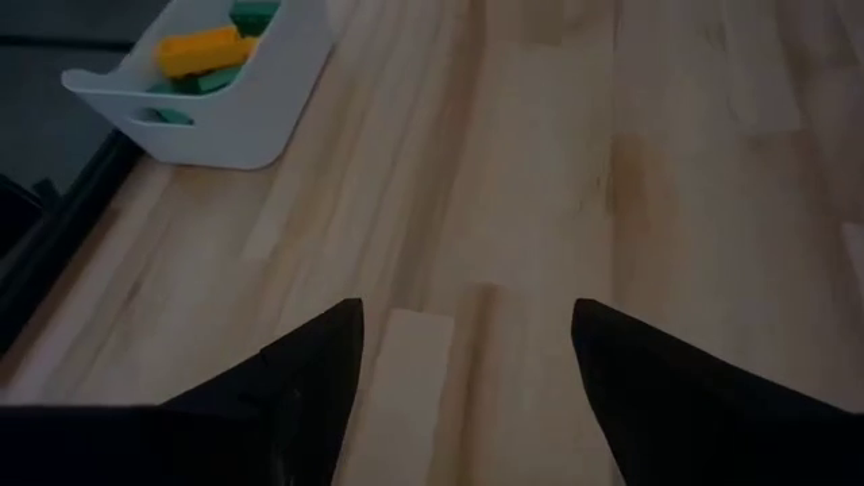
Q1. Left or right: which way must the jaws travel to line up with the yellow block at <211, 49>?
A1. left

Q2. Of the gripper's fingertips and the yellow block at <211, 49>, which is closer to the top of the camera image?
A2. the yellow block at <211, 49>

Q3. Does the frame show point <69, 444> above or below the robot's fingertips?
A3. below

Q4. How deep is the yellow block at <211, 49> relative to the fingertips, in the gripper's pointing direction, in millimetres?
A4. 303 mm

